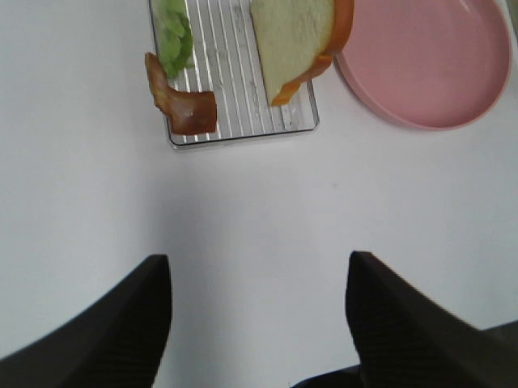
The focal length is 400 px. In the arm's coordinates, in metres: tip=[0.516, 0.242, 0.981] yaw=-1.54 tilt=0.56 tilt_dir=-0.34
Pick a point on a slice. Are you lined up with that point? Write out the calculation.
Slice: at (299, 32)
Spot straight below the gripper: (189, 251)
Error right in the image ≈ 0.076 m
Error up in the image ≈ 0.178 m
Image right, in the arm's axes = (cos(yaw), sin(yaw)) = (cos(-1.54), sin(-1.54)) = (0.031, -1.000)
Image up, in the arm's axes = (-sin(yaw), cos(yaw)) = (1.000, 0.031)
Move = error right × image right + error up × image up = 0.076 × (0.031, -1.000) + 0.178 × (1.000, 0.031) = (0.180, -0.070) m
Target = tip + move = (0.516, 0.242) + (0.180, -0.070) = (0.696, 0.172) m
Length of the move = √(0.180² + (-0.070)²) = 0.193 m
Lined up (within 0.02 m)? 0.193 ≥ 0.02, so no
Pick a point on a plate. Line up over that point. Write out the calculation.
Plate: at (426, 62)
Spot straight below the gripper: (189, 251)
Error right in the image ≈ 0.253 m
Error up in the image ≈ 0.208 m
Image right, in the arm's axes = (cos(yaw), sin(yaw)) = (cos(-1.54), sin(-1.54)) = (0.031, -1.000)
Image up, in the arm's axes = (-sin(yaw), cos(yaw)) = (1.000, 0.031)
Move = error right × image right + error up × image up = 0.253 × (0.031, -1.000) + 0.208 × (1.000, 0.031) = (0.216, -0.247) m
Target = tip + move = (0.516, 0.242) + (0.216, -0.247) = (0.732, -0.005) m
Length of the move = √(0.216² + (-0.247)²) = 0.328 m
Lined up before moving (within 0.02 m)? 0.328 ≥ 0.02, so no
